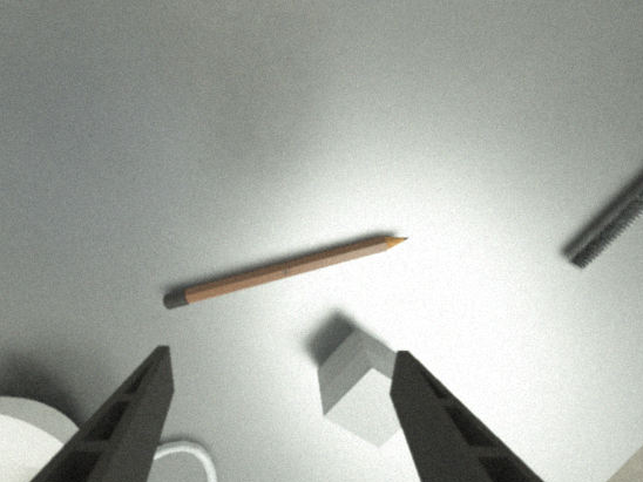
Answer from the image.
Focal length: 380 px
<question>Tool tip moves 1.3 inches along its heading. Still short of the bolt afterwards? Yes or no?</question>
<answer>yes</answer>
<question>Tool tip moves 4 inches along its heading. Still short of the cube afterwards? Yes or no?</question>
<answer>no</answer>
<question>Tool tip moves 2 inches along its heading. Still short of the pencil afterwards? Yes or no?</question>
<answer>yes</answer>
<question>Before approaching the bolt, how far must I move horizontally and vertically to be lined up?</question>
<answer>right: 6.2 inches and up: 1.1 inches</answer>
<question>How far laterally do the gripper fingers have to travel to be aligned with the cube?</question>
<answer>right: 1.5 inches</answer>
